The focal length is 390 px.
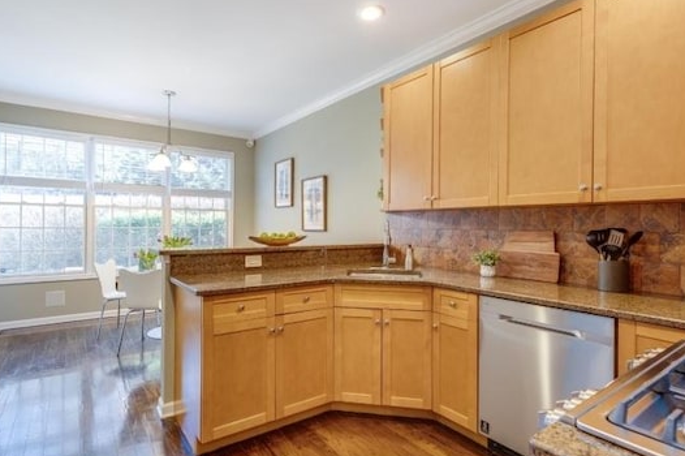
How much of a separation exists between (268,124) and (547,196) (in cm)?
420

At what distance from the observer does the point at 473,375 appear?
2188 millimetres

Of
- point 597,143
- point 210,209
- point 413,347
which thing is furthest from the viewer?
point 210,209

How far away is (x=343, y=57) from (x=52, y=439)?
3371 mm

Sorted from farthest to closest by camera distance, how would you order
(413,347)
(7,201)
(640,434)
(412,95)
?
(7,201)
(412,95)
(413,347)
(640,434)

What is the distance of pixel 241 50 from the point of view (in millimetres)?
3238

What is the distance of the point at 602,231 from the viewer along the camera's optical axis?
2.16 m

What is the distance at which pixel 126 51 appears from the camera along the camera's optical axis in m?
3.21

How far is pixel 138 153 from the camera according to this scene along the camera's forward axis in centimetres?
516

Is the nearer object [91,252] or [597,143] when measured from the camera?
[597,143]

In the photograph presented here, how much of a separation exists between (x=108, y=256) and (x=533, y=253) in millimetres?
4815

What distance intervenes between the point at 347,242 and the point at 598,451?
11.5 feet

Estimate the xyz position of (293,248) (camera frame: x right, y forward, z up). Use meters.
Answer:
(-0.37, 2.95, -0.15)

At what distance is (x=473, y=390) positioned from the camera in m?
2.19

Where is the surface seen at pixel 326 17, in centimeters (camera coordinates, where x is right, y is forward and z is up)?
(-12, 275, 147)

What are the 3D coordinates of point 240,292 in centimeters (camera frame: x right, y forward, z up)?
(-56, 212, -35)

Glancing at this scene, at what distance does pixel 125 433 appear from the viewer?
7.43 feet

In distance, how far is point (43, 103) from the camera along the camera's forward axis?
14.6ft

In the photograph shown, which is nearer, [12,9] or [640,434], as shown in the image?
[640,434]

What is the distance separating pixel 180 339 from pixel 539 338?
1.99m

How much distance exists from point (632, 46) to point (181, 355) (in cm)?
285

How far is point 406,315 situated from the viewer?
8.02 ft

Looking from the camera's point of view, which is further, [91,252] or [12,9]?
[91,252]
